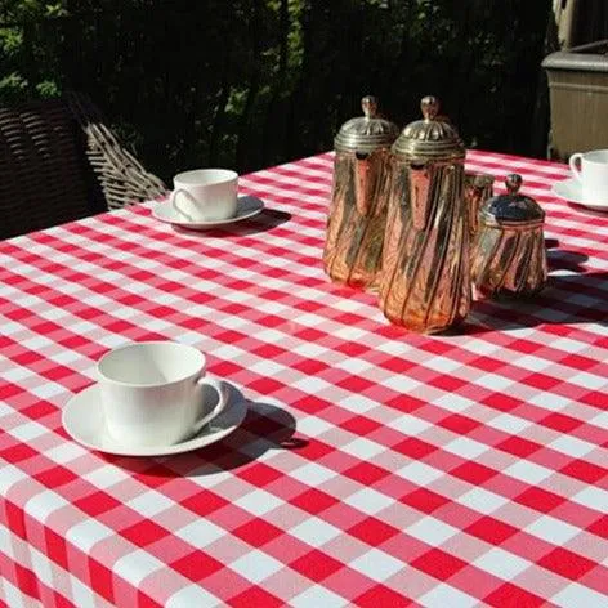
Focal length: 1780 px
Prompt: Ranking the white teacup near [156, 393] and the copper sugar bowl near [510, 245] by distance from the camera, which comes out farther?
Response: the copper sugar bowl

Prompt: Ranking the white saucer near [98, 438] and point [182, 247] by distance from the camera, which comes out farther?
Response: point [182, 247]

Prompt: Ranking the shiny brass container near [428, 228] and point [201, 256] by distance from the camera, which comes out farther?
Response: point [201, 256]

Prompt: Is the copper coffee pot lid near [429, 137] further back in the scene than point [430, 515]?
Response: yes

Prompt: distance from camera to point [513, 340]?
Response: approx. 173.6 cm

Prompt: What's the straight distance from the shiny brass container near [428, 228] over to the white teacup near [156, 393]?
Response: approx. 34.5 cm

